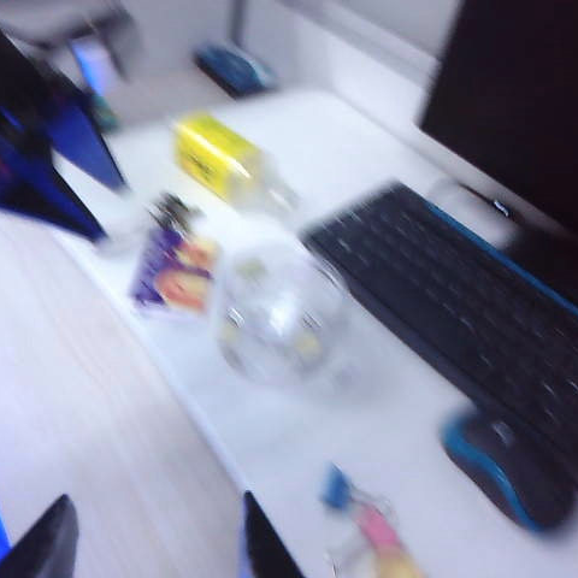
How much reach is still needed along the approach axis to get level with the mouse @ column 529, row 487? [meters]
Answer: around 0.187m
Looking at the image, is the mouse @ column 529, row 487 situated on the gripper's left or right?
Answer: right
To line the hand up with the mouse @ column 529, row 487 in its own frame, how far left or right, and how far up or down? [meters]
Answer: right 0.217m / down 0.226m
